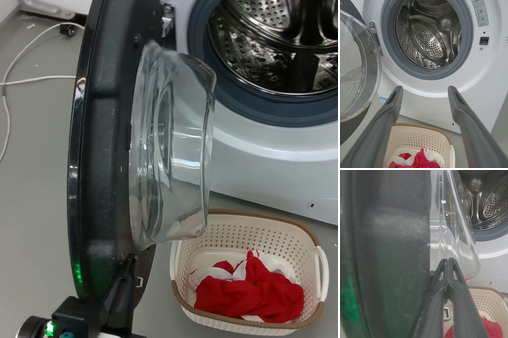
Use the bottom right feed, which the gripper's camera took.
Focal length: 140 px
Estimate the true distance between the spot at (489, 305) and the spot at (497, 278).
Approx. 140 millimeters.

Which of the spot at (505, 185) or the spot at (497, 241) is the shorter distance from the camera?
The spot at (497, 241).

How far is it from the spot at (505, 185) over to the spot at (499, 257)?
Approx. 465 millimeters.

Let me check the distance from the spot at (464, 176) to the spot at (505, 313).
Approx. 743 millimeters.

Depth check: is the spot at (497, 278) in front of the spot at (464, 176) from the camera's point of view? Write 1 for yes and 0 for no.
1

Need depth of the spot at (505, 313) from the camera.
Approx. 480 millimeters.

